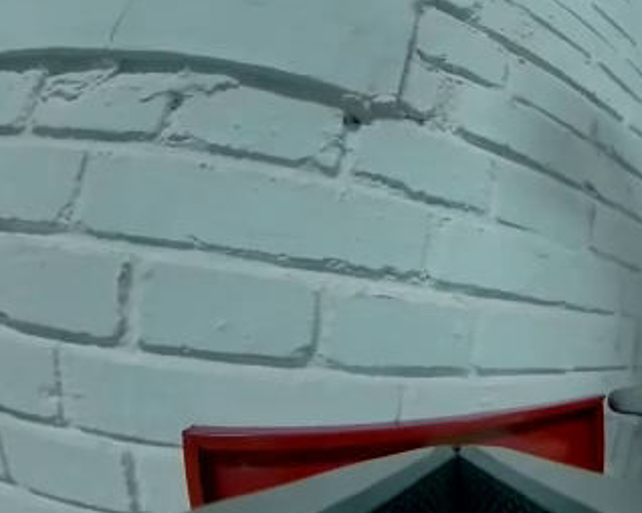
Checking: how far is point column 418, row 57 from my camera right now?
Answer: 21.8 centimetres or so.
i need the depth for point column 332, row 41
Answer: Depth: 21.1 centimetres.
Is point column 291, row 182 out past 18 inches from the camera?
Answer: Nope.
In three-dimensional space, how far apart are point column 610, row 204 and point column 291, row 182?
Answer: Roughly 31.9 centimetres.
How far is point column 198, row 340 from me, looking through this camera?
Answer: Roughly 19.3 centimetres.
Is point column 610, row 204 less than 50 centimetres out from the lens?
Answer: Yep.
